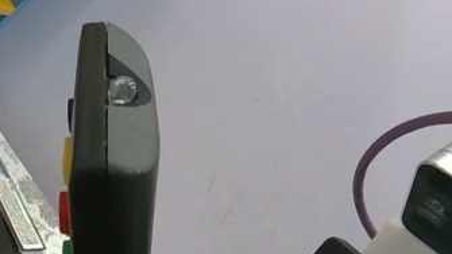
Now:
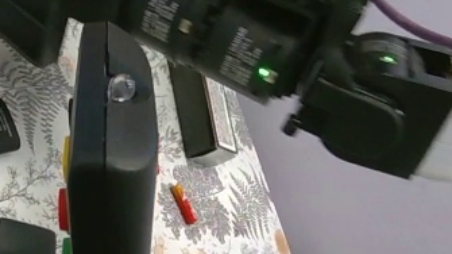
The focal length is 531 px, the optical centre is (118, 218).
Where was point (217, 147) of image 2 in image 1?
[23, 252]
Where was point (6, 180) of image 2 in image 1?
out of view
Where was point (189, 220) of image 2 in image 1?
out of view
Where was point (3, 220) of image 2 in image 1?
out of view
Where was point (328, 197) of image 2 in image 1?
hidden
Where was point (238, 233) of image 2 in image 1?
out of view
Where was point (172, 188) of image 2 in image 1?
out of view
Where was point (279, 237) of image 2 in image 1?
out of view
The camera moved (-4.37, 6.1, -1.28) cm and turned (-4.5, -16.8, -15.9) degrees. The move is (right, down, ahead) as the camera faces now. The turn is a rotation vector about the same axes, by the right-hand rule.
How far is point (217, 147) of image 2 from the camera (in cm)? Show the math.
In image 1: (23, 252)
Lens distortion: small
With the camera's turn undone = (23, 252) rotated by (4.5, 16.8, 15.9) degrees = (178, 205)
Disparity in y = 205 - 147 = 58 px
Pixels from centre = 205 - 218 = -13 px
Depth = (focal length * move down - pixels from centre * move ahead) / disparity = (531 * 6.1 - (-13) * (-1.28)) / 58 = (3239.1 - 16.64) / 58 = 3222.46 / 58 = 55.6 cm
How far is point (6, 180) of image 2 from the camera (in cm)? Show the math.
In image 1: out of view, so can't triangulate
Depth: about 36.9 cm
